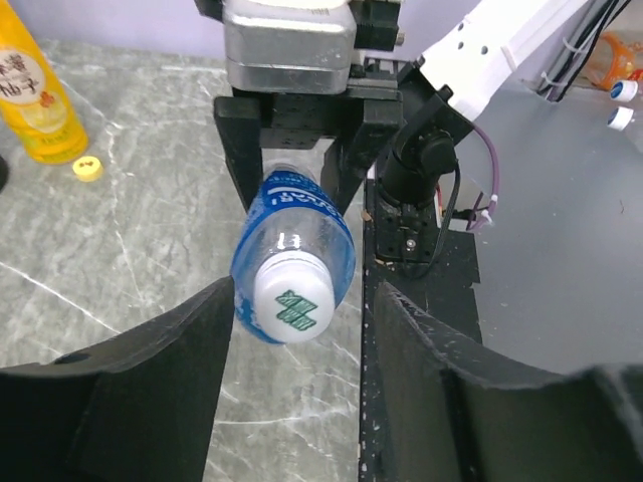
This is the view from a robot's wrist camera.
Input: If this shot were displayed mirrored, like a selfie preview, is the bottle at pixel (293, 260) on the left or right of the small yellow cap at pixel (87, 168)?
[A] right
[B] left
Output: [B] left
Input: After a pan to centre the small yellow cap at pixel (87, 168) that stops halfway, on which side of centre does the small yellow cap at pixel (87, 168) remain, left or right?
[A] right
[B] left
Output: [B] left
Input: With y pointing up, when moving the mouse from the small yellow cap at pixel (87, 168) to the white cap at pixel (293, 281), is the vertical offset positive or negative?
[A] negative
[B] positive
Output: [A] negative
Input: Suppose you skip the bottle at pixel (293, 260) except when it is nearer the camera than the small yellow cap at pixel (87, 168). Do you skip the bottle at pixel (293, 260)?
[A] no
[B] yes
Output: [A] no
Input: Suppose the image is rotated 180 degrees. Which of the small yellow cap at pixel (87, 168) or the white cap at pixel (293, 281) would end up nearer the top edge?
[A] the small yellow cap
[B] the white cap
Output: [B] the white cap
